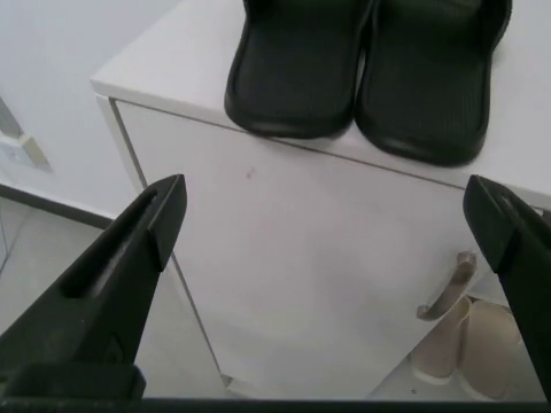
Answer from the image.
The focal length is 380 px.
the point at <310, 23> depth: 298 millimetres
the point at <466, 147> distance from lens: 232 millimetres
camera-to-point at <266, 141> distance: 274 millimetres
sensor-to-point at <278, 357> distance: 672 millimetres
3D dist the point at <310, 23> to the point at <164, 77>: 122 millimetres
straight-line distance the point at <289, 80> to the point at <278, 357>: 545 millimetres
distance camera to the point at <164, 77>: 279 millimetres
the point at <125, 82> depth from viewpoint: 275 millimetres
